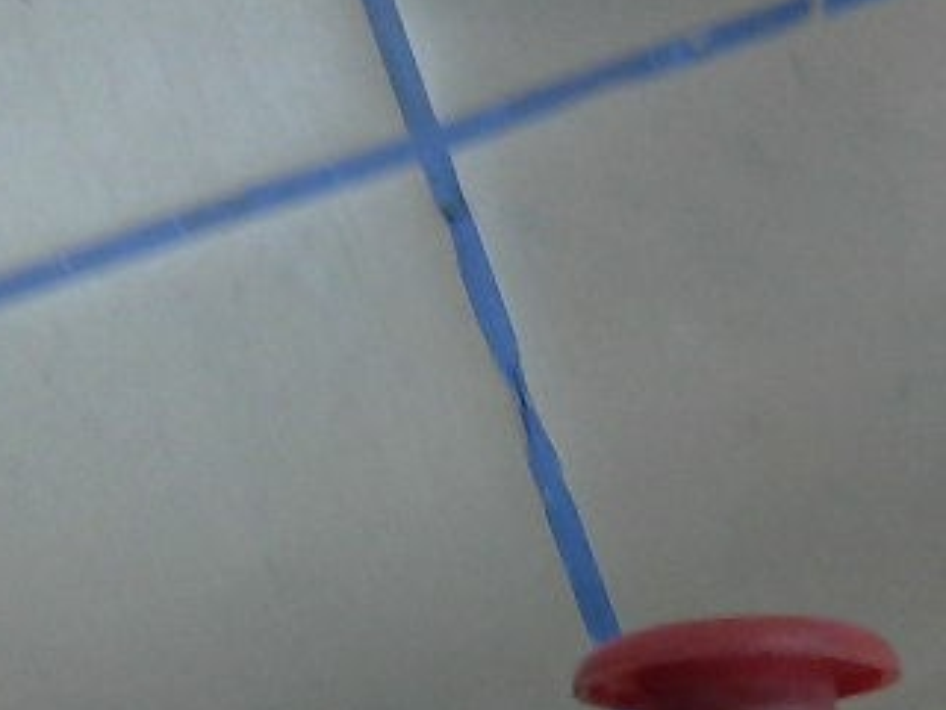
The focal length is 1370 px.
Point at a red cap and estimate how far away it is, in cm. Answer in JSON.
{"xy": [717, 670], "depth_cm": 15.3}
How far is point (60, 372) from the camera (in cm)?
43.9
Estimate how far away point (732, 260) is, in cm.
43.8
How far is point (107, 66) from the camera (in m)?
0.45
